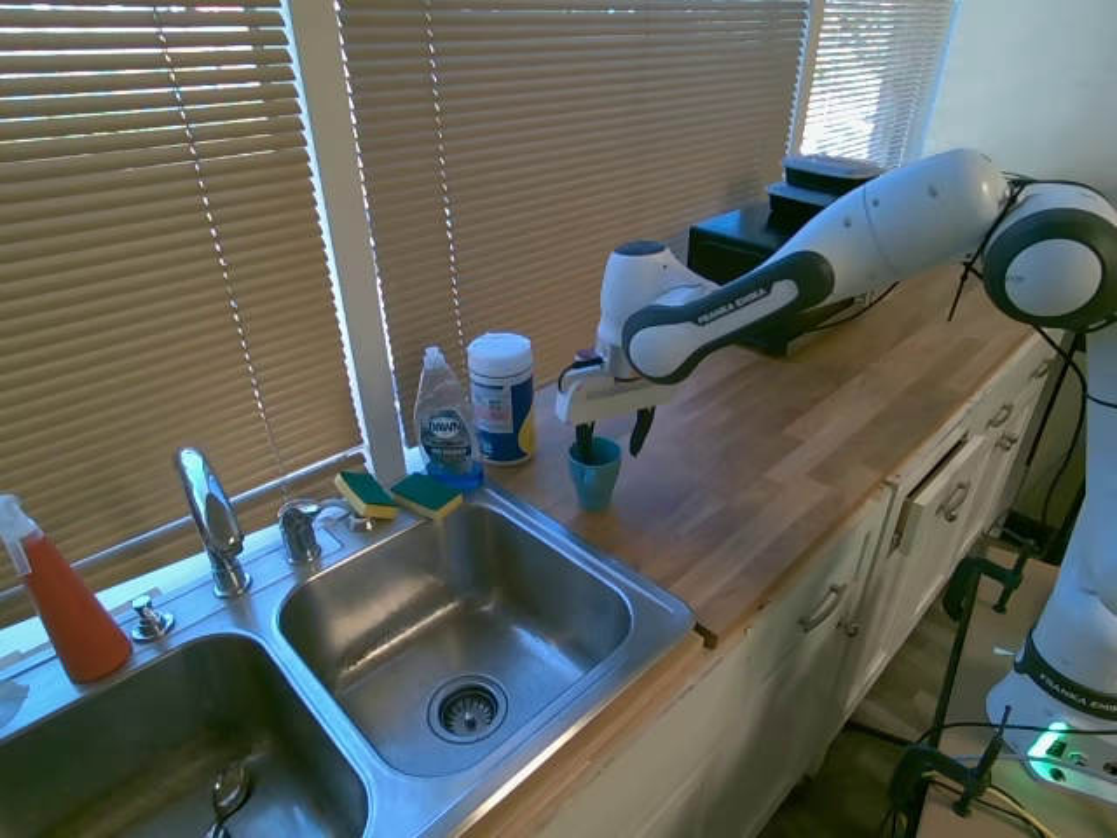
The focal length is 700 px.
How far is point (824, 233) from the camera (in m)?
0.733
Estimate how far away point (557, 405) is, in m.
1.005
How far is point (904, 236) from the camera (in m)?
0.693
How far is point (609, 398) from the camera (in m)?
1.013
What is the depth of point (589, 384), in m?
0.979
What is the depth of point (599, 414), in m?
1.019
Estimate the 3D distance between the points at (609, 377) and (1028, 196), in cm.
51.9
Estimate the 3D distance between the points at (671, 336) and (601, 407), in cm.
22.8
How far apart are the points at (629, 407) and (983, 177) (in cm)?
52.6
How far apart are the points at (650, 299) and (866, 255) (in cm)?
27.8
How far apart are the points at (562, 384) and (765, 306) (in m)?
0.318
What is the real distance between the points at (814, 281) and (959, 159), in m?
0.168
